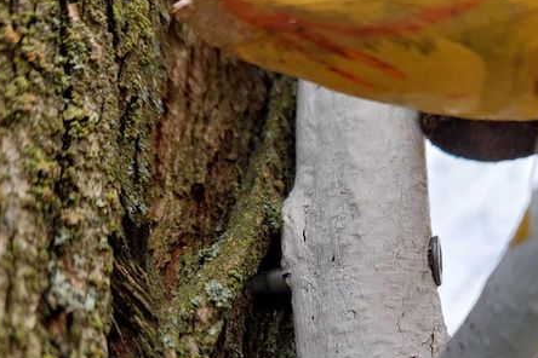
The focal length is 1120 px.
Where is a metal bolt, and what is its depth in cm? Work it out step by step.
Pixel: (435, 259)
Edge pixels: (433, 236), (436, 286)
Apparent size = √((436 - 433)² + (286 - 236)²) = 50 px
Actual size ≈ 2.0 cm
Depth = focal length · actual size / apparent size = 1120 · 2.0 / 50 = 44.8 cm
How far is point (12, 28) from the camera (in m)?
0.37
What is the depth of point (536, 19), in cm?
32.5
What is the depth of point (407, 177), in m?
0.47
